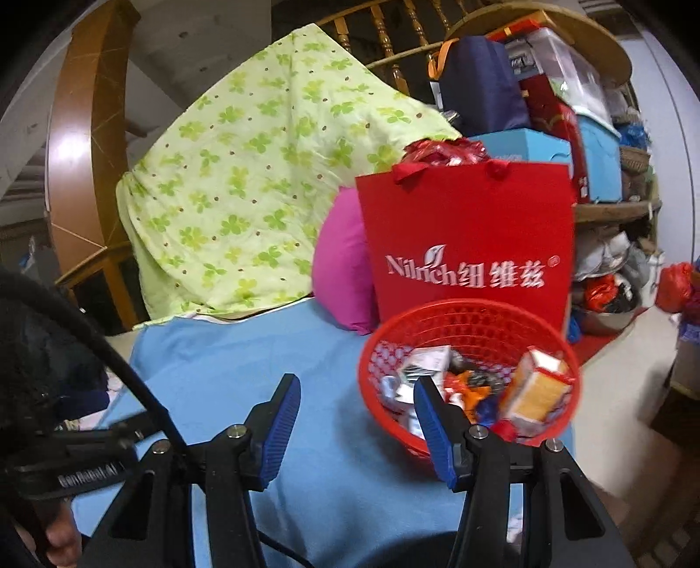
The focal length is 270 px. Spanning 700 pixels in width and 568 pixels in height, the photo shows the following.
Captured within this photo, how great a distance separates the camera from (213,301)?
947 millimetres

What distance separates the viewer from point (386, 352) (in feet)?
1.055

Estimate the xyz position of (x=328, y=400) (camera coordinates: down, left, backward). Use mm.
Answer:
(149, 42, -422)

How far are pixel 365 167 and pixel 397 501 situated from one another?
0.807 m

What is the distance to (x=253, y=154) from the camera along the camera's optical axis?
97.8 centimetres

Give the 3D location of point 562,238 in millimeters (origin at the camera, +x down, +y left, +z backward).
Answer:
(-93, -273, -267)

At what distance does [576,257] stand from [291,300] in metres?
1.167

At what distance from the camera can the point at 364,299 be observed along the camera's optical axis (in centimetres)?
59.9

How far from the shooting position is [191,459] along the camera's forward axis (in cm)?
6.7

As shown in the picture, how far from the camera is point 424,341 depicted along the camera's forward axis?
363mm

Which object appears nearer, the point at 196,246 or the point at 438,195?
the point at 438,195

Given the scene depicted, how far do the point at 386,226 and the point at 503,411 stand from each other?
31.2 centimetres

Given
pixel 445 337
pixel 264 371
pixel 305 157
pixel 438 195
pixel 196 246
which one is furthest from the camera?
pixel 196 246

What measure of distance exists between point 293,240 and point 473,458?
1.108 metres

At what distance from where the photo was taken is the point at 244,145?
3.142 ft

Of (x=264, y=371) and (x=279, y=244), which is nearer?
(x=264, y=371)

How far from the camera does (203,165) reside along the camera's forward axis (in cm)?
94.1
